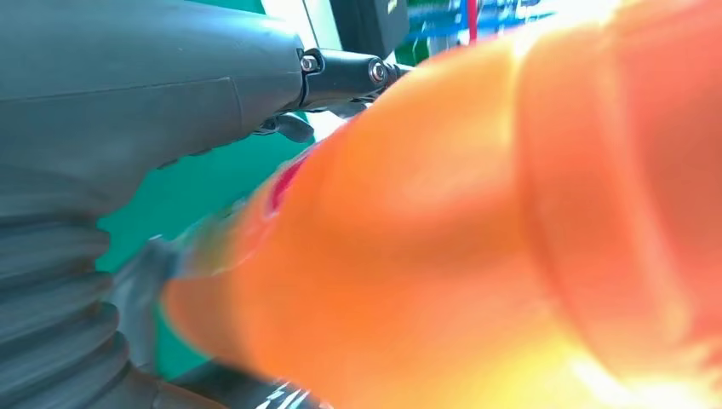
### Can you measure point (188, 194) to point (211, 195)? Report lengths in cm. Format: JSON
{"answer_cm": 3.6}

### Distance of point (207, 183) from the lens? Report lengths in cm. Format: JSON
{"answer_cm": 48.4}

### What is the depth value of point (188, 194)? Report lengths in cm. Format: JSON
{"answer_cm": 45.7}

